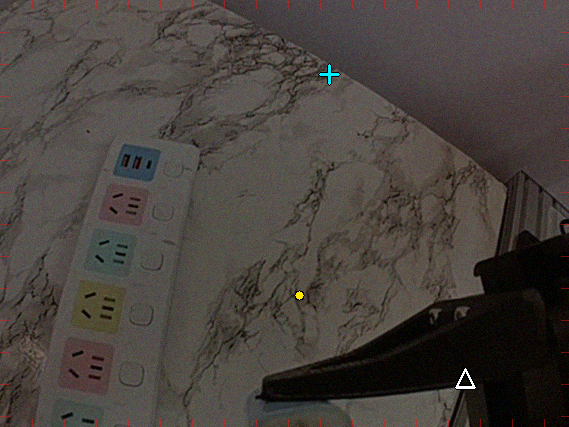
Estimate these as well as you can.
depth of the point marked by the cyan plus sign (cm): 51.2
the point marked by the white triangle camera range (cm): 9.4
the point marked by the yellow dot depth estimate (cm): 33.7
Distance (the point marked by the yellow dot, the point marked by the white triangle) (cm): 24.7
